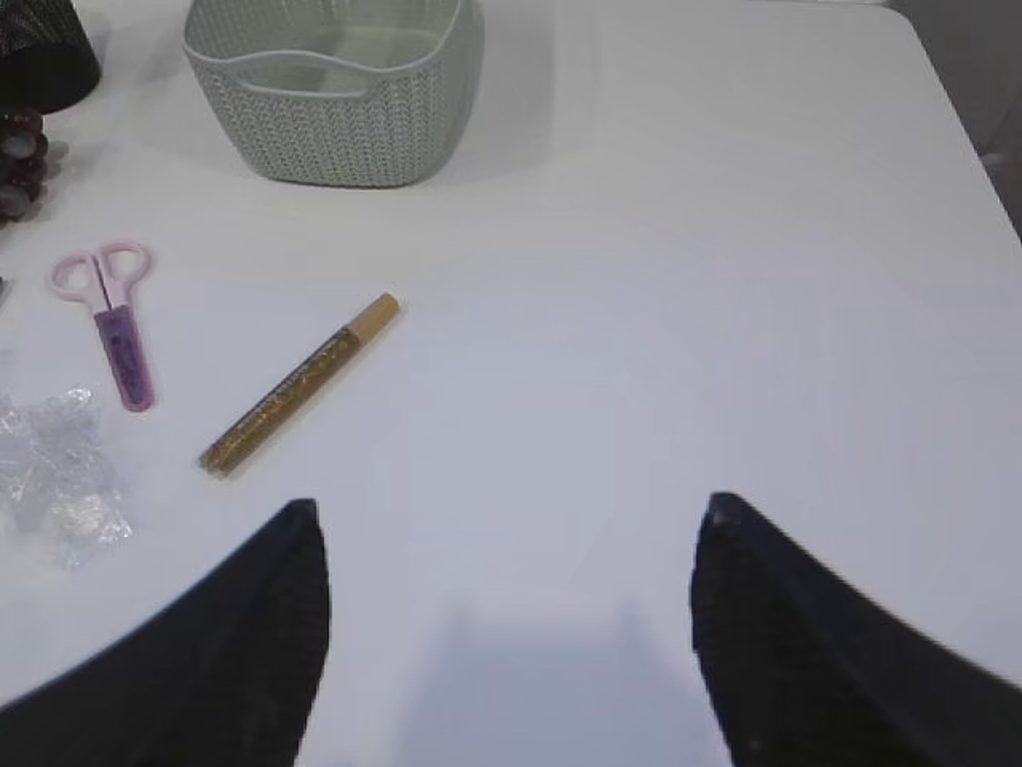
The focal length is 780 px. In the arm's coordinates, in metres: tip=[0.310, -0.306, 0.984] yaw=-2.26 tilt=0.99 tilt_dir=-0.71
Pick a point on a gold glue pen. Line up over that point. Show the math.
Gold glue pen: at (299, 385)
Spot straight below the gripper: (481, 721)
Offset right in the picture ≈ -0.092 m
Offset up in the picture ≈ 0.152 m
Picture right, in the arm's axes = (cos(yaw), sin(yaw)) = (cos(-2.26), sin(-2.26)) = (-0.636, -0.772)
Picture up, in the arm's axes = (-sin(yaw), cos(yaw)) = (0.772, -0.636)
Move = offset right × picture right + offset up × picture up = -0.092 × (-0.636, -0.772) + 0.152 × (0.772, -0.636) = (0.176, -0.026) m
Target = tip + move = (0.310, -0.306) + (0.176, -0.026) = (0.486, -0.332) m
Distance to move = √(0.176² + (-0.026)²) = 0.178 m
Lined up already (within 0.02 m)? 0.178 ≥ 0.02, so no
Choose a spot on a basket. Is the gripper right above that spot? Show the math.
Basket: at (336, 82)
Spot straight below the gripper: (481, 721)
Offset right in the picture ≈ -0.081 m
Offset up in the picture ≈ 0.303 m
Picture right, in the arm's axes = (cos(yaw), sin(yaw)) = (cos(-2.26), sin(-2.26)) = (-0.636, -0.772)
Picture up, in the arm's axes = (-sin(yaw), cos(yaw)) = (0.772, -0.636)
Move = offset right × picture right + offset up × picture up = -0.081 × (-0.636, -0.772) + 0.303 × (0.772, -0.636) = (0.285, -0.130) m
Target = tip + move = (0.310, -0.306) + (0.285, -0.130) = (0.595, -0.436) m
Distance to move = √(0.285² + (-0.130)²) = 0.313 m
Lined up (within 0.02 m)? 0.313 ≥ 0.02, so no
